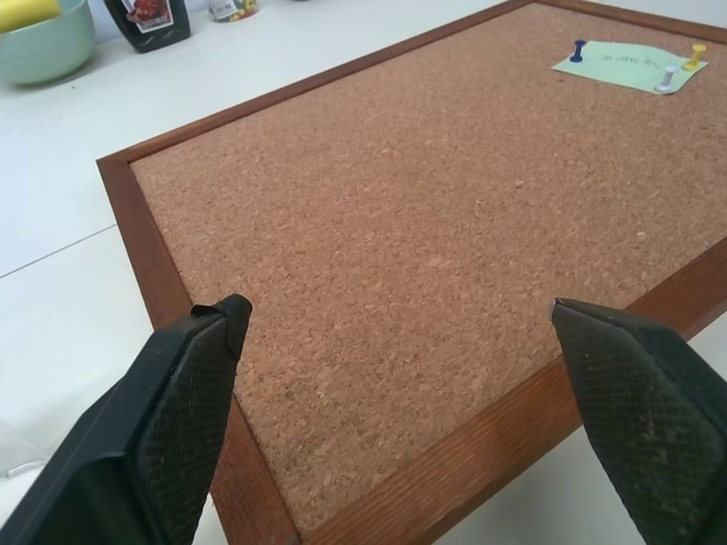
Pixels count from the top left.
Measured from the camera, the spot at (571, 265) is 0.17 m away.
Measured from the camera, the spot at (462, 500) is 0.12 m away.
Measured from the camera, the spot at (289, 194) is 0.23 m away.
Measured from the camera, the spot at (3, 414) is 0.17 m away.
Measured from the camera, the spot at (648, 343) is 0.07 m away.
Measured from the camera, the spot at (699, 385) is 0.06 m away.
